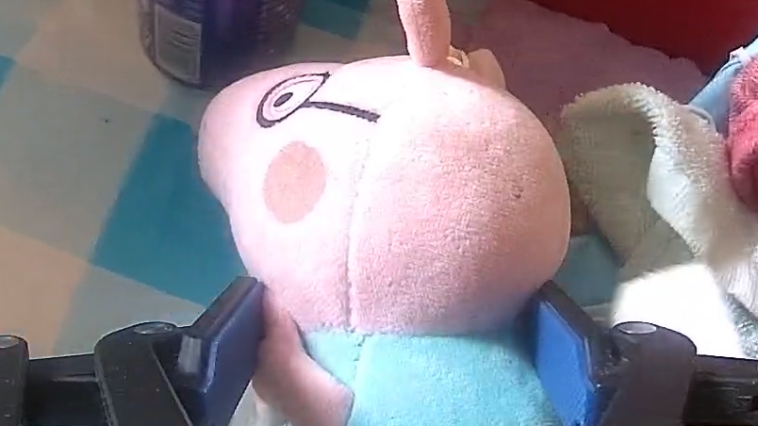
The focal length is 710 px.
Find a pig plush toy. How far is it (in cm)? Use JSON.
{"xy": [393, 197], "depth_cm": 12.5}
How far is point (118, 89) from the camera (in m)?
0.213
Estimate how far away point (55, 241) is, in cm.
18.3
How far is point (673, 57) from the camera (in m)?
0.280
